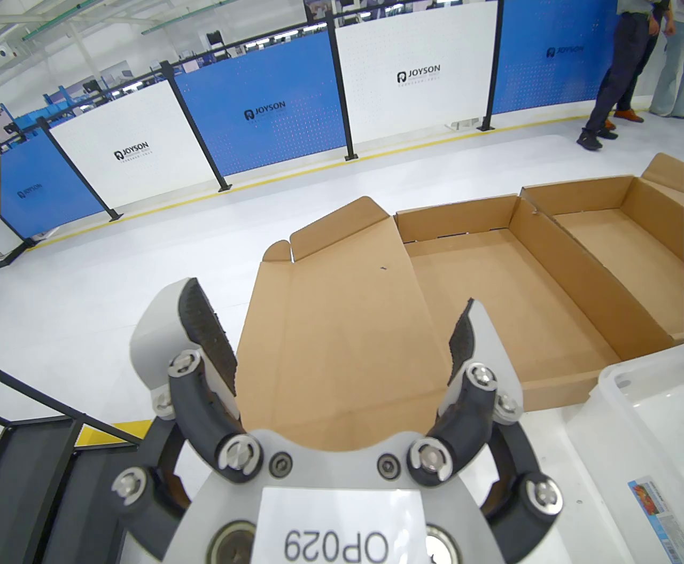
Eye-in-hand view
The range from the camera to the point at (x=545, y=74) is 2.21 m.
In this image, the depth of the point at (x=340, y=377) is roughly 0.28 m.
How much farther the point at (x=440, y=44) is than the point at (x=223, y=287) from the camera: 0.45 m.
